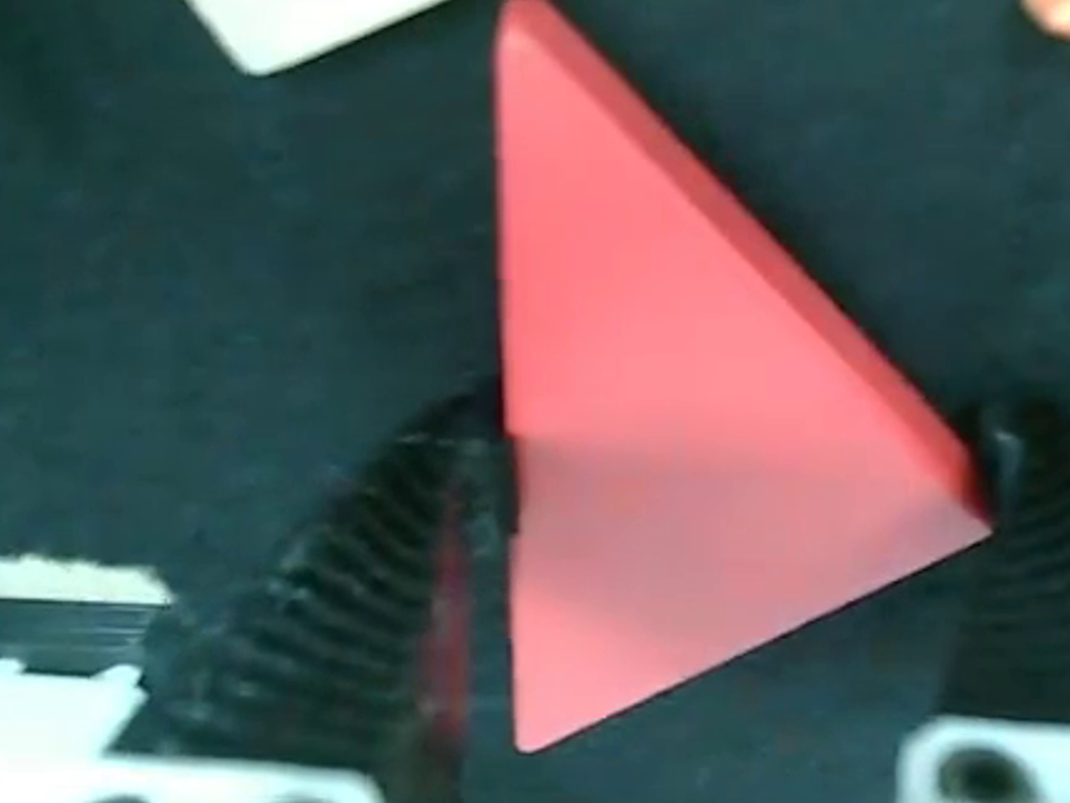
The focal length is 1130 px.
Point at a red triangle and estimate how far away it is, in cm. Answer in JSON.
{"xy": [732, 472], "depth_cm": 11.3}
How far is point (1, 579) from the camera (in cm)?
14.0
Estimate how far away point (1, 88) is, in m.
0.099
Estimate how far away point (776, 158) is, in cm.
9.5
